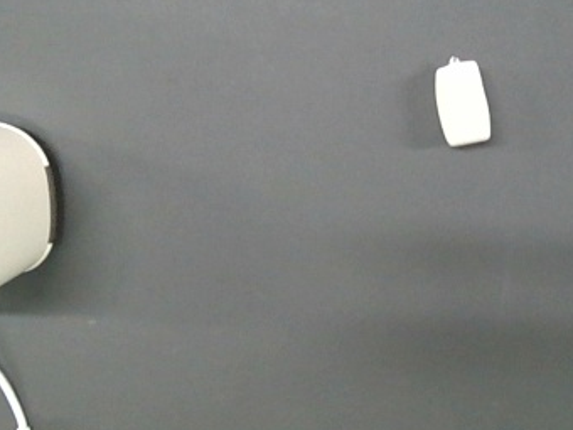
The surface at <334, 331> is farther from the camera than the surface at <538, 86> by eight centimetres.
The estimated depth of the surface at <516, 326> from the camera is fifty-seven centimetres.
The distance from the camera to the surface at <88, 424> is sixty-six centimetres.
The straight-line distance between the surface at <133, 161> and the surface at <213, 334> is seventeen centimetres.
